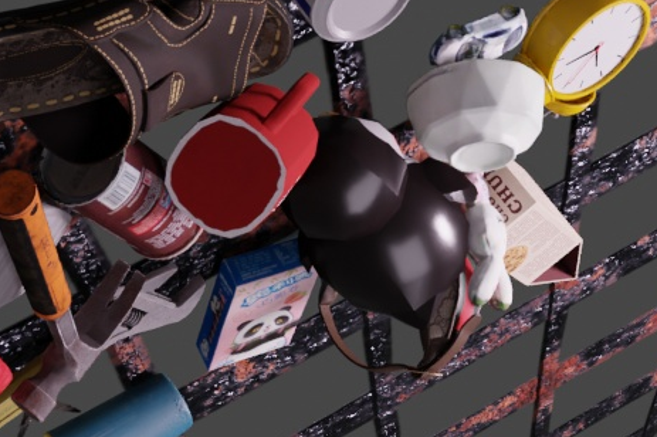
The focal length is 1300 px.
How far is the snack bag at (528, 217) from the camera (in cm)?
125.3
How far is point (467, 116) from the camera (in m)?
1.044
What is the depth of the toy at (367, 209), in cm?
103.5
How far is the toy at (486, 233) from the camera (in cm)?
110.8
